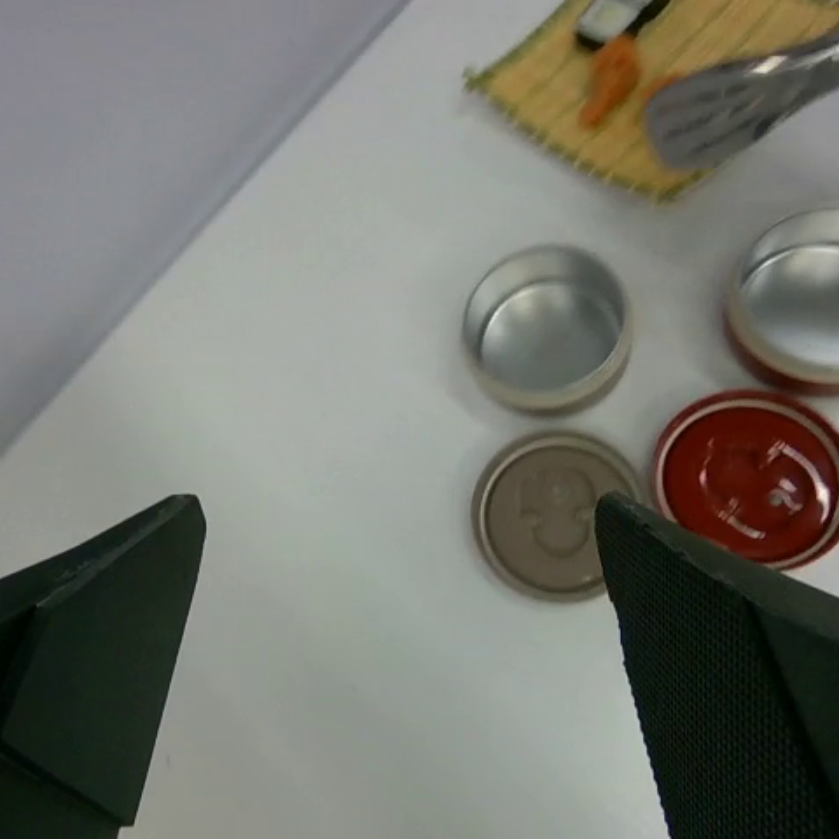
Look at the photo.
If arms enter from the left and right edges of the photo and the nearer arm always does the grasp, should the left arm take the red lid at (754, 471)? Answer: no
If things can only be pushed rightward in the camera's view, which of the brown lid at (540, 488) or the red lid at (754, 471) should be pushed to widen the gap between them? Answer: the red lid
